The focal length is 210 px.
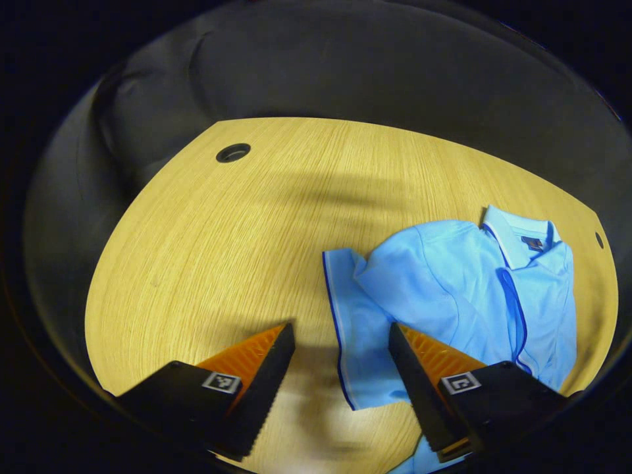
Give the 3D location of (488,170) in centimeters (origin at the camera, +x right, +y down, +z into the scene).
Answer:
(29.8, -14.0, 26.2)

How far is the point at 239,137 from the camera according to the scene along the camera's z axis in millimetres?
315

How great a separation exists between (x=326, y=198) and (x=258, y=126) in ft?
0.807

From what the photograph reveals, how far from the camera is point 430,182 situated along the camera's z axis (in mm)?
238

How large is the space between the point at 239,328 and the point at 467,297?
0.648 ft

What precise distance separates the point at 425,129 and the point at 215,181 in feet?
1.154

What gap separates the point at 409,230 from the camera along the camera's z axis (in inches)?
7.01

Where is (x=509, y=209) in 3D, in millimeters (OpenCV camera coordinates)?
(284, -50, 211)

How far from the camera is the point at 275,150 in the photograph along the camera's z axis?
0.926 ft

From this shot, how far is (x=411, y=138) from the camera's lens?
0.303 m

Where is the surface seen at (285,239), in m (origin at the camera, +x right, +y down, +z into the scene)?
(-0.029, 0.002, 0.200)

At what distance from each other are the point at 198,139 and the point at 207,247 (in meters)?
0.295

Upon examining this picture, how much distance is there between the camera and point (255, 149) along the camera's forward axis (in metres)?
0.289

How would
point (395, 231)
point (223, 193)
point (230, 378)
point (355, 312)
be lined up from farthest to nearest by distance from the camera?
point (223, 193), point (395, 231), point (355, 312), point (230, 378)

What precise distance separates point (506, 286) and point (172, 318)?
32.1 centimetres

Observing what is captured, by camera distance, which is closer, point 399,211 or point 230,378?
point 230,378

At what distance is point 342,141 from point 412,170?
0.118 meters

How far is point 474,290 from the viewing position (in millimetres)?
141

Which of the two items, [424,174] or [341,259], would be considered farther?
[424,174]

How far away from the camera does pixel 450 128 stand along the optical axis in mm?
265

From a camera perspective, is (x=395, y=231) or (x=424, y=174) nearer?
(x=395, y=231)

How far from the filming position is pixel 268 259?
189mm

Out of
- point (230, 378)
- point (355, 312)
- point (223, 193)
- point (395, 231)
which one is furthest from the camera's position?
point (223, 193)
